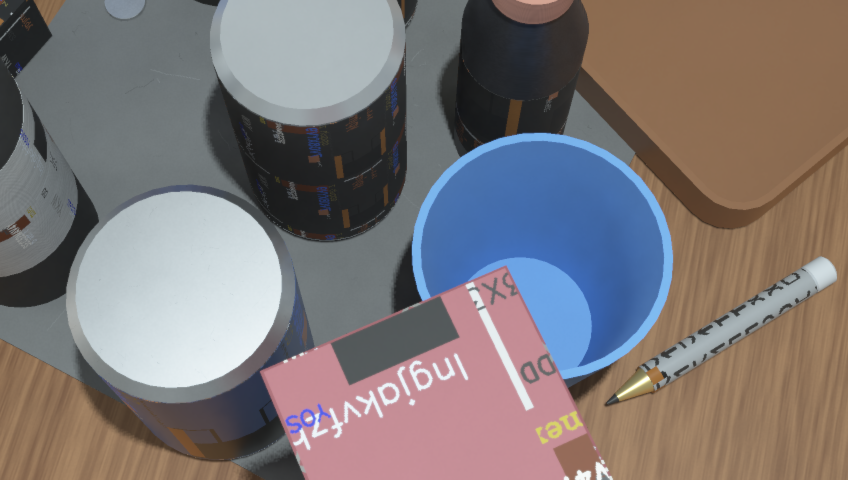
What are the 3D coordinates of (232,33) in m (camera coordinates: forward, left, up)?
(0.442, 0.064, 0.069)

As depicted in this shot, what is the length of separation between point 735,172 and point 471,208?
0.433 ft

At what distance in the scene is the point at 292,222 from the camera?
529 millimetres

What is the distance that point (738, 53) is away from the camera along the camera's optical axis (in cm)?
57.4

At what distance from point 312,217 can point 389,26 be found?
10.2cm

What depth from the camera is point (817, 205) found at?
55.7 cm

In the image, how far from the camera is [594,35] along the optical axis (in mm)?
576

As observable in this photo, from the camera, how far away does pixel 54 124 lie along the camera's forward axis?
0.563 metres

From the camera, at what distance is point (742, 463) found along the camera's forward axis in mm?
520

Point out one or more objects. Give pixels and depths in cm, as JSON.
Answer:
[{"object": "can", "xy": [189, 316], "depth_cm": 42.2}]

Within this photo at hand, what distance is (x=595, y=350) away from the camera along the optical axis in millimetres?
509

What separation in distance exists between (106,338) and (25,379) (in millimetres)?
127

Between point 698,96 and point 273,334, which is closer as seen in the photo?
point 273,334

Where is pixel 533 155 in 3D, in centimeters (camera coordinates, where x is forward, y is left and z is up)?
(47.1, -3.9, 3.0)

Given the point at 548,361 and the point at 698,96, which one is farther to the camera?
the point at 698,96

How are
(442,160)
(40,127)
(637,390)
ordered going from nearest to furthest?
(40,127), (637,390), (442,160)

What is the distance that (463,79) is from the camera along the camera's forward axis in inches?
19.50

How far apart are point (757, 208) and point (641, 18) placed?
104 mm
